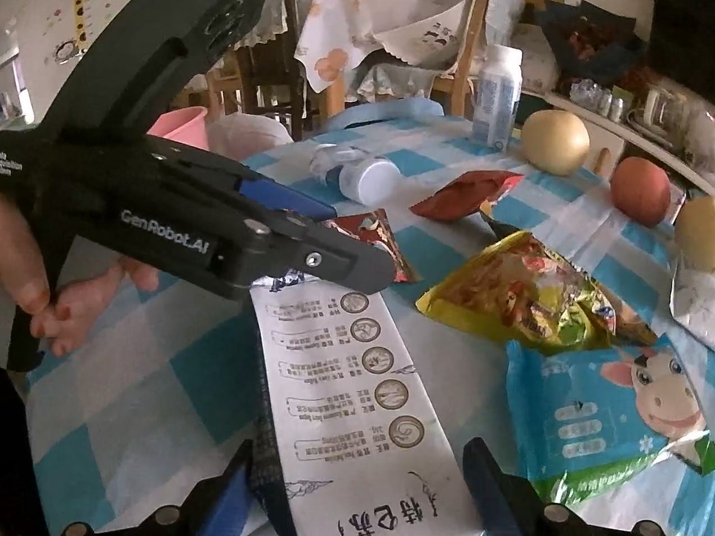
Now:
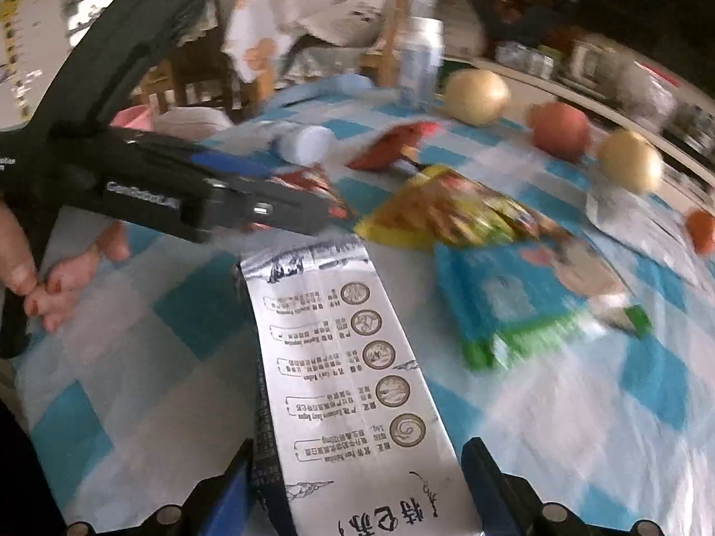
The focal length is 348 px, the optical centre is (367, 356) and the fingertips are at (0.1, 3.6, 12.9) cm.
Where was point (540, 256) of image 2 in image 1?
[620, 372]
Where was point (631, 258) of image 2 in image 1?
[702, 354]
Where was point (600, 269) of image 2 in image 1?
[683, 396]
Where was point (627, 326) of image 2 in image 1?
[693, 460]
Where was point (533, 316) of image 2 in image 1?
[604, 458]
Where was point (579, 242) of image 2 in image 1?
[661, 351]
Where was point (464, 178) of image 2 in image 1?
[545, 250]
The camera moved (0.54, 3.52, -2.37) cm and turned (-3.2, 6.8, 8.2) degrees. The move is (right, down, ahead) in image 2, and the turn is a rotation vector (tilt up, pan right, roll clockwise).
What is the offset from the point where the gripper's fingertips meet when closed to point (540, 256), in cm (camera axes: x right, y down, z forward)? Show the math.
Match in image 1: (620, 372)
Lens distortion: too large to triangulate
Estimated depth ~ 15.2 cm
Right of the camera ~ 8.6 cm
Down from the camera ~ -5.0 cm
From the fingertips = (right, down, depth) - fingertips = (8.6, -5.0, 15.2) - (0.1, 3.6, 12.9) = (8.5, -8.6, 2.3) cm
Between the fingers? no
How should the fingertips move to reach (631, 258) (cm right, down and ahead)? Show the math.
Match in image 1: (702, 354)
Lens distortion: too large to triangulate
Estimated depth ~ 20.7 cm
Right of the camera ~ 20.9 cm
Down from the camera ~ -7.8 cm
From the fingertips = (right, down, depth) - fingertips = (20.9, -7.8, 20.7) - (0.1, 3.6, 12.9) = (20.8, -11.4, 7.8) cm
Between the fingers? no
